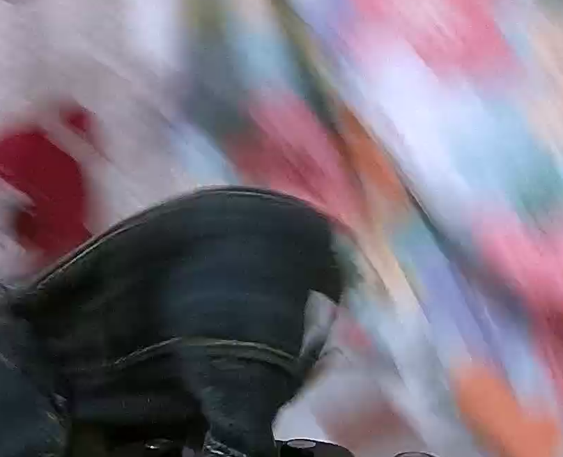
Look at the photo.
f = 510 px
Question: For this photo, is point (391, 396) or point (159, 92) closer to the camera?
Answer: Point (391, 396)

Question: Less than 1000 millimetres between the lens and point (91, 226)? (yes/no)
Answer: Yes

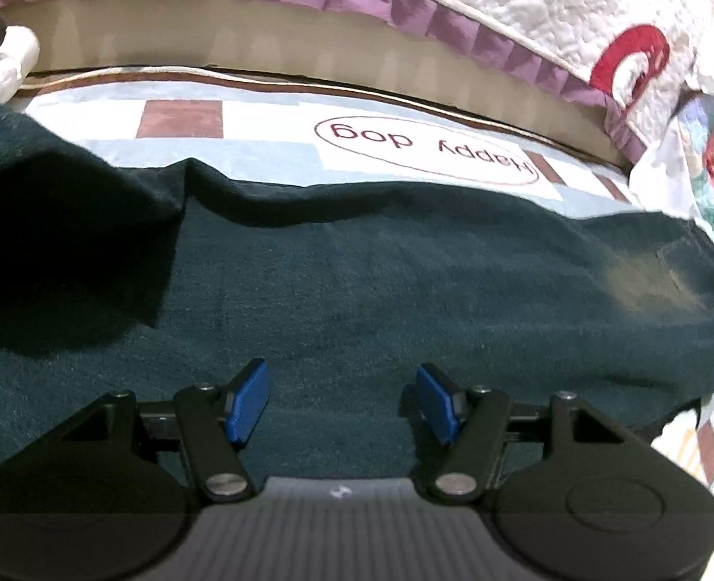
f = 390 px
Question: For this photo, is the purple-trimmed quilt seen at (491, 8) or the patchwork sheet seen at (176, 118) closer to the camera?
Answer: The patchwork sheet

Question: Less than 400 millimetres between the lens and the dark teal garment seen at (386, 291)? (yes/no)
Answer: Yes

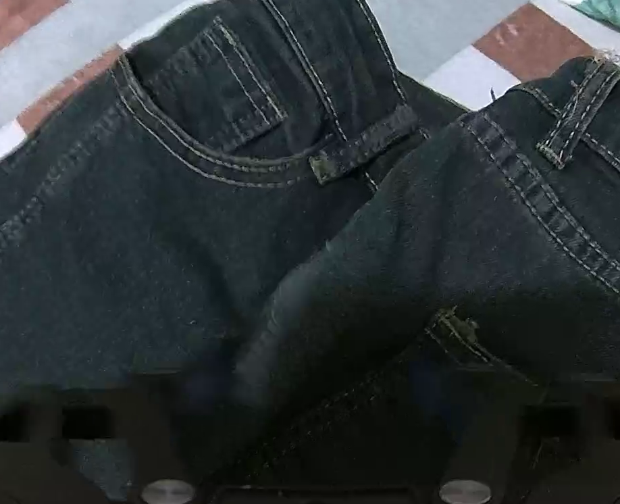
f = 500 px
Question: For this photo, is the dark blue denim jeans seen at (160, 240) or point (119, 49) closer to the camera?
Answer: The dark blue denim jeans seen at (160, 240)

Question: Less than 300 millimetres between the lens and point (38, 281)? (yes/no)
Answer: Yes

